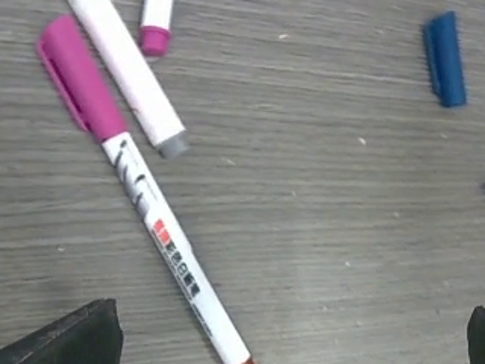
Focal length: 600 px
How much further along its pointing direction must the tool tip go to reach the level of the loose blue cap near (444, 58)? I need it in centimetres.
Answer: It's 15.3 cm.
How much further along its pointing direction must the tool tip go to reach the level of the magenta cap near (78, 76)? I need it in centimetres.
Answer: It's 8.7 cm.
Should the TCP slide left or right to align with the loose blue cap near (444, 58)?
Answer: Right, as far as I can tell.
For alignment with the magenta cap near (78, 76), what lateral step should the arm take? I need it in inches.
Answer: Just about 2.9 in to the left.
